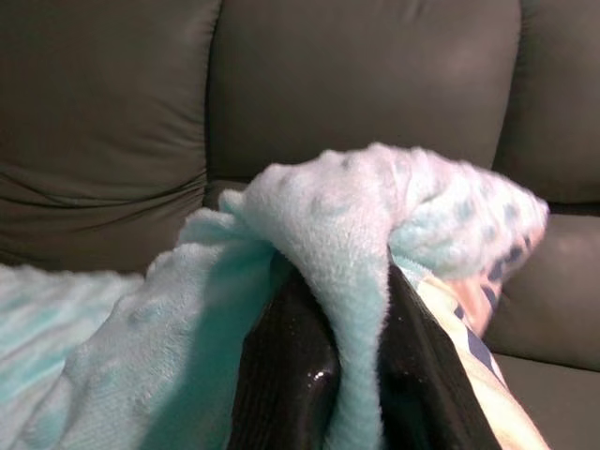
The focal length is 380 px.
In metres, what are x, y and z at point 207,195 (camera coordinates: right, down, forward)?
(-0.191, -0.060, 0.790)

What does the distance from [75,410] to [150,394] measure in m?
0.020

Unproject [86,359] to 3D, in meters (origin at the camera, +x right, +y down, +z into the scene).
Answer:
(-0.057, 0.036, 0.102)

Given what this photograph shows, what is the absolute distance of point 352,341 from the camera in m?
0.061

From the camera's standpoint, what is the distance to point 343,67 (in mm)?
608

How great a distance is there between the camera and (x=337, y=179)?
0.089m

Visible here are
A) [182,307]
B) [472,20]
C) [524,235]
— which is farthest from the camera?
[472,20]

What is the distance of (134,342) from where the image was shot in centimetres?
9.8

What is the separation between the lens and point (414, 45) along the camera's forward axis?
1.936ft

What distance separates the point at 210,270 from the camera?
10.6 cm

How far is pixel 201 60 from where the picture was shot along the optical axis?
0.697m

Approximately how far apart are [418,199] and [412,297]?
0.054 meters

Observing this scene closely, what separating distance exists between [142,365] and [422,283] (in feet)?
0.285

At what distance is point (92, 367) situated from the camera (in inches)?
3.86

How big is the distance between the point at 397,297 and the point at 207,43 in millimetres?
739

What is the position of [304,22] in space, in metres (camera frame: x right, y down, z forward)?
(0.009, -0.337, 0.625)

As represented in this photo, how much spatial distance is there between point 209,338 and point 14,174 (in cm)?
86.3

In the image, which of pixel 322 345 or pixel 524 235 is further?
pixel 524 235

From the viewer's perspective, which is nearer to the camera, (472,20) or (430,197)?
(430,197)

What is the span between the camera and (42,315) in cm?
16.7

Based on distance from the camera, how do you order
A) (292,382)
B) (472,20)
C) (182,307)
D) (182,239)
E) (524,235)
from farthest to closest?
(472,20), (524,235), (182,239), (182,307), (292,382)

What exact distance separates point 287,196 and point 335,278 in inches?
1.01
